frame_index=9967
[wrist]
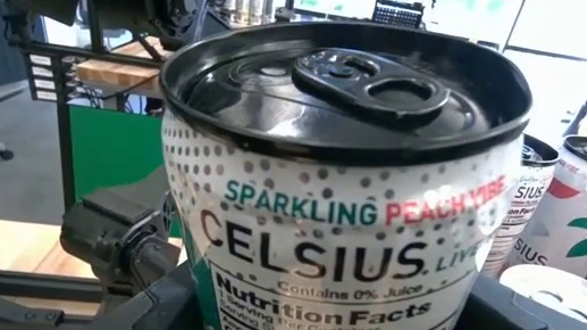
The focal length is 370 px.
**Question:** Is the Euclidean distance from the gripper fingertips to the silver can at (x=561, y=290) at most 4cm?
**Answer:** nope

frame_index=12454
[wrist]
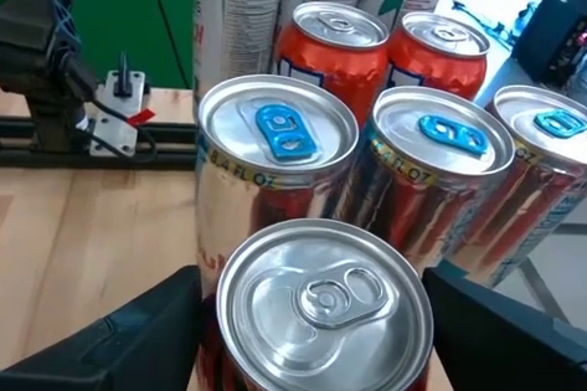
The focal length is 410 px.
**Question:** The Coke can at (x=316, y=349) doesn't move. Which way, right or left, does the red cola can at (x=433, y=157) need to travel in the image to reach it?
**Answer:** left

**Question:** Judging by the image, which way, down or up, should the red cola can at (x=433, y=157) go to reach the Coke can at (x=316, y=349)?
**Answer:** down

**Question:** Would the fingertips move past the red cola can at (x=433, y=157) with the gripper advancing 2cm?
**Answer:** nope

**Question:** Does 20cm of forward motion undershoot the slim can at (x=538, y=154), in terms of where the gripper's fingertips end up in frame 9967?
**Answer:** nope

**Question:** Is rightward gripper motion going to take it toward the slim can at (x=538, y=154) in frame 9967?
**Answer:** yep

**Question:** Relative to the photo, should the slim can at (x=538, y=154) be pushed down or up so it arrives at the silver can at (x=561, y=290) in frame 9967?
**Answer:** down

